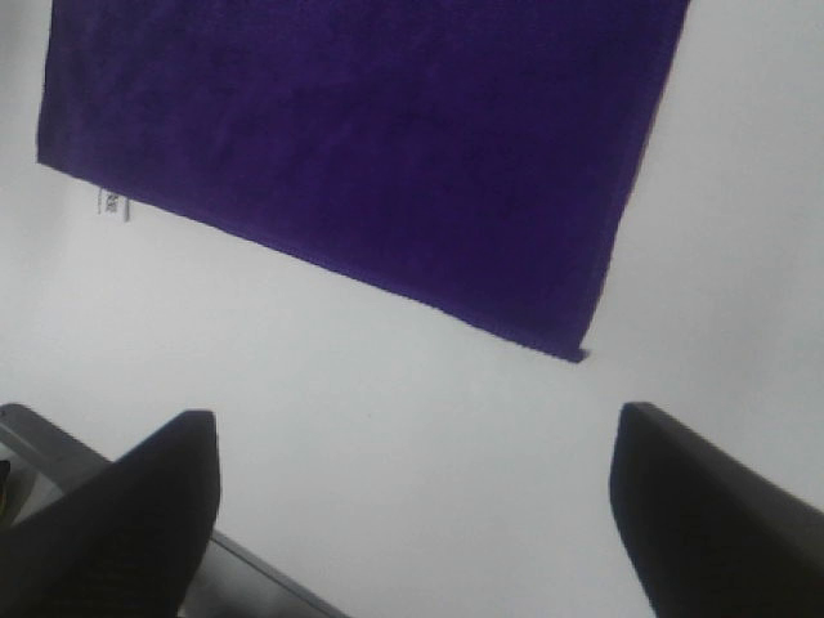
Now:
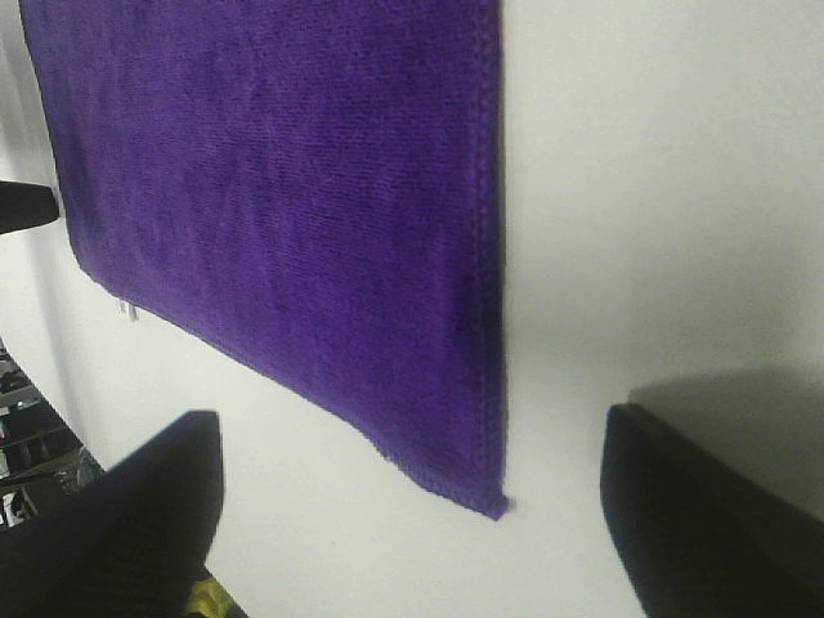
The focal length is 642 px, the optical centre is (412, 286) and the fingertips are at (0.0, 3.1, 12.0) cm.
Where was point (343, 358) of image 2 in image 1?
[450, 257]
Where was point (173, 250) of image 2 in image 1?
[241, 156]
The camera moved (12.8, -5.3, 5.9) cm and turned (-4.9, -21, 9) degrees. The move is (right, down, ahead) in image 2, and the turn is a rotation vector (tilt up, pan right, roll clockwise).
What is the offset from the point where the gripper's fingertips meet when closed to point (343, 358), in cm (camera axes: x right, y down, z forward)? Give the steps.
Match in image 1: (450, 257)
Lens distortion: small
With the camera's turn undone = (450, 257) rotated by (4.9, 21, -9) degrees = (693, 170)
Disparity in x = 693 - 343 = 350 px
Pixels from centre = 693 - 412 = 281 px
Depth = (focal length · move right - pixels from centre · move ahead) / disparity = (642 · 12.8 - 281 · 5.9) / 350 = (8217.6 - 1657.9) / 350 = 6559.7 / 350 = 18.7 cm
Right of the camera = (x - centre x) · depth / focal length = (343 - 412) · 18.7 / 642 = -2.0 cm
Down from the camera = (y - centre y) · depth / focal length = (358 - 286) · 18.7 / 642 = 2.1 cm
From the fingertips = (right, down, depth) - fingertips = (-2.0, 2.1, 18.7) - (0.0, 3.1, 12.0) = (-2.0, -1.0, 6.7) cm
Between the fingers? no
